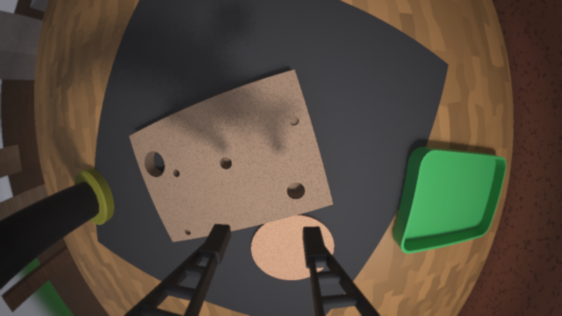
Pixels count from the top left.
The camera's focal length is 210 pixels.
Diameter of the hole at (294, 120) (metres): 0.009
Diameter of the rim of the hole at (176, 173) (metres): 0.009
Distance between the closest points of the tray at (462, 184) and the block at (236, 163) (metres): 0.098
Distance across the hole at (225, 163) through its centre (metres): 0.013
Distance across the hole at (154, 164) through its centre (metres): 0.030
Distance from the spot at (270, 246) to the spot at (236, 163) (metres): 0.114
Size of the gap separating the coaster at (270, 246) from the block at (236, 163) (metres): 0.005
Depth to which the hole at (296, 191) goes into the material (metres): 0.017
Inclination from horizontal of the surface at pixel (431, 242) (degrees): 86
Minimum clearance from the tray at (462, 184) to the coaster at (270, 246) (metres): 0.085
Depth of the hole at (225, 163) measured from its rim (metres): 0.015
